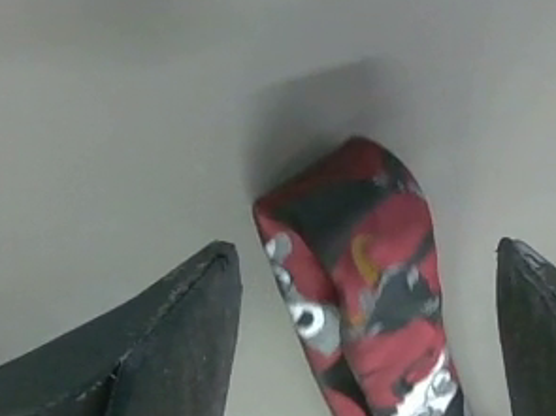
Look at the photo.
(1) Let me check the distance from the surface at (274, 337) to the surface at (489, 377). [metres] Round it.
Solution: 0.09 m
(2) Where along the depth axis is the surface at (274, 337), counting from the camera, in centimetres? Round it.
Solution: 23 cm
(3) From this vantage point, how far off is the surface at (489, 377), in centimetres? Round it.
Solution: 27 cm
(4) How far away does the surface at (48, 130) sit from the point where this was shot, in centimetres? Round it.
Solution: 18 cm
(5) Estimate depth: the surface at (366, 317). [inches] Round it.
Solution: 8 in
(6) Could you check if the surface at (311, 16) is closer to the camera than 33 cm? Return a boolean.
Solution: True
